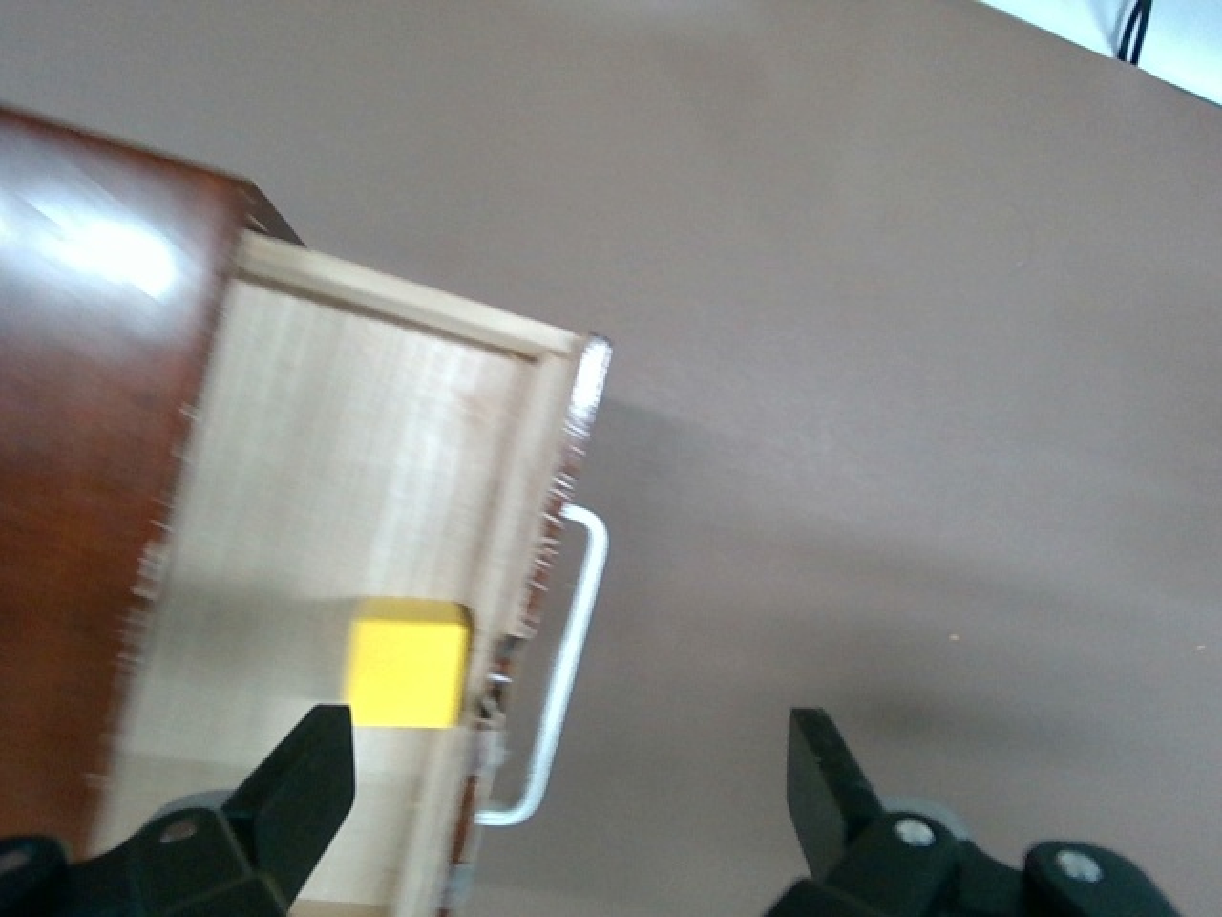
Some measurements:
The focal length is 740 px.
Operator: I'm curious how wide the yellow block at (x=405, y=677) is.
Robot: approx. 5.2 cm
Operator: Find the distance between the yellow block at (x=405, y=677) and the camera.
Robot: approx. 33.8 cm
